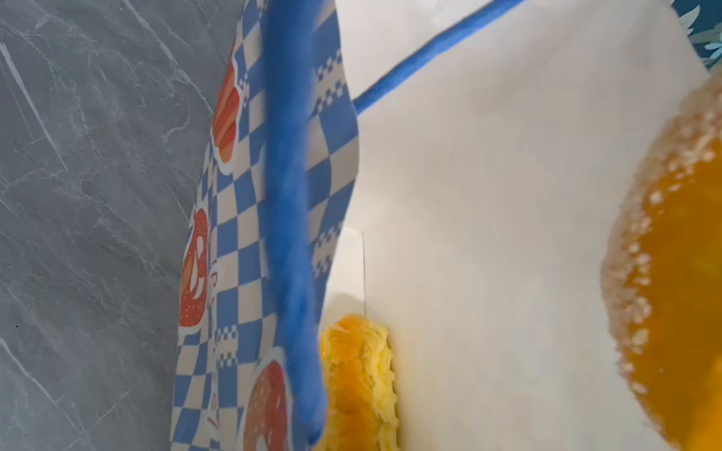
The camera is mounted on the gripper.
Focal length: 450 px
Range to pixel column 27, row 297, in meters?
I'd say 0.287 meters.

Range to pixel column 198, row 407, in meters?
I'd say 0.189 meters.

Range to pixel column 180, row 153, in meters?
I'd say 0.379 meters.

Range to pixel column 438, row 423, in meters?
I'd say 0.268 meters.

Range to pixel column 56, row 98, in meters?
I'd say 0.348 meters.

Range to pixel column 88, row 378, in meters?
I'd say 0.287 meters.

